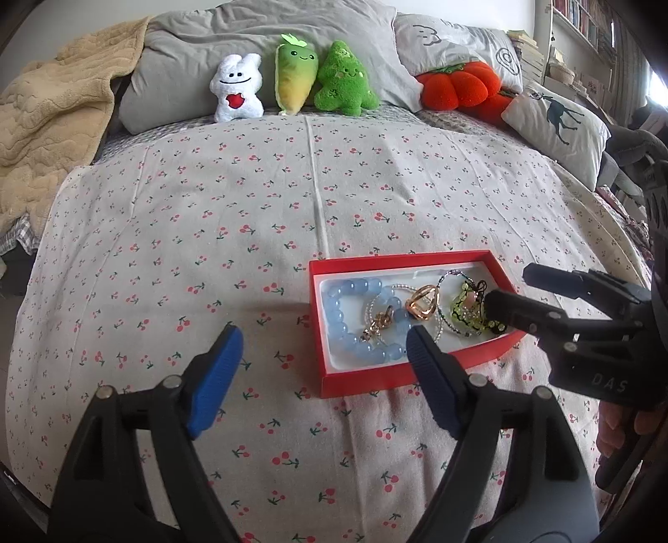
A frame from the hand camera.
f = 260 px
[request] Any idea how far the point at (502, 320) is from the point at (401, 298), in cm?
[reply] 8.8
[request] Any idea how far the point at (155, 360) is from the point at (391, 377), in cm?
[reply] 19.2
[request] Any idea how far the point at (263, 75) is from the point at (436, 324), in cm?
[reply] 61.7
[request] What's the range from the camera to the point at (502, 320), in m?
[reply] 0.122
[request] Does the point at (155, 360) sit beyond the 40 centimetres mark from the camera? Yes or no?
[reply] No.
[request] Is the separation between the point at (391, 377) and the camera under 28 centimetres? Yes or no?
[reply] Yes.
